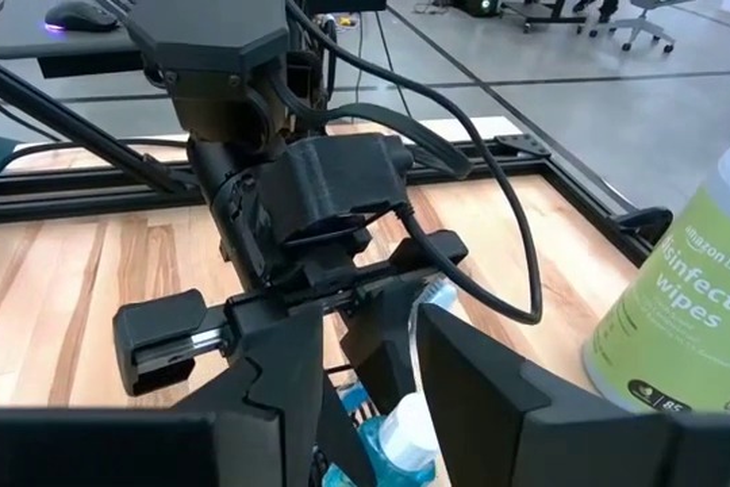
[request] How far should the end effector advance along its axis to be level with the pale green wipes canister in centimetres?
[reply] 16.5 centimeters
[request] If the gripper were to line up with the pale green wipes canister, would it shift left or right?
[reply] right
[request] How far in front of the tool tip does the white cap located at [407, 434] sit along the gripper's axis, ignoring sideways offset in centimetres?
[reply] 5.3 centimeters
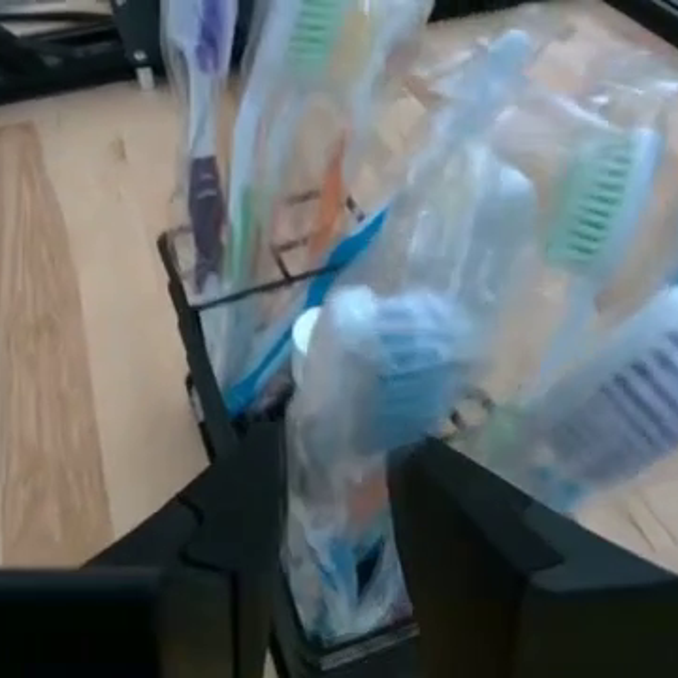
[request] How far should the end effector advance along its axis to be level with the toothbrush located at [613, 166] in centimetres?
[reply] 2.8 centimeters
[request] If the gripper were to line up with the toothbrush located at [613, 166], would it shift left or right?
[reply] right
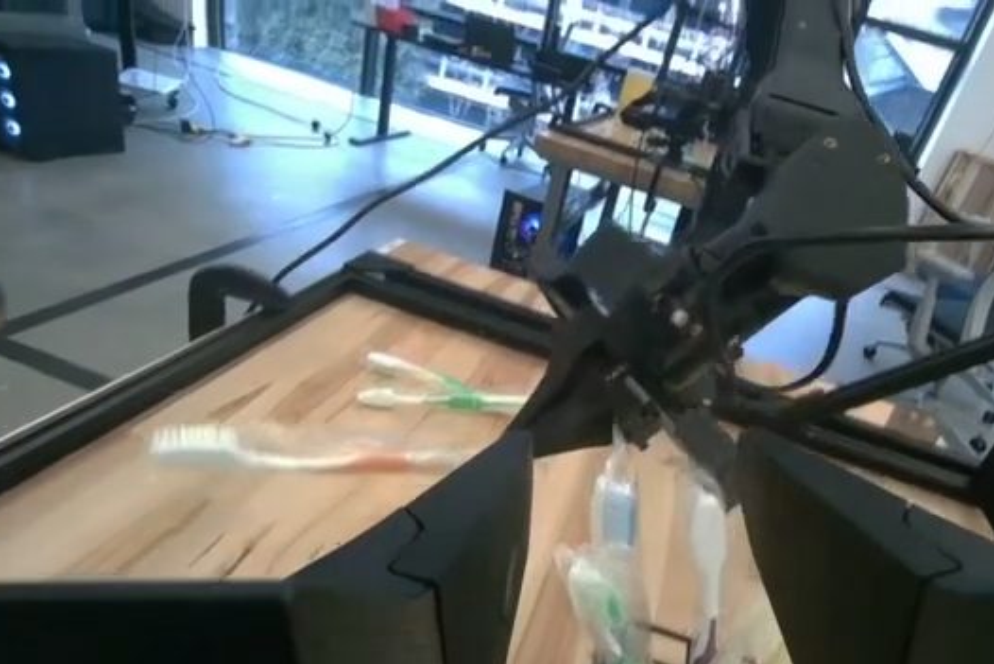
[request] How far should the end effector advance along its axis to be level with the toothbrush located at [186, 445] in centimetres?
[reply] 28.8 centimeters
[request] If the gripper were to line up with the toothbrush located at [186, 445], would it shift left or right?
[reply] left
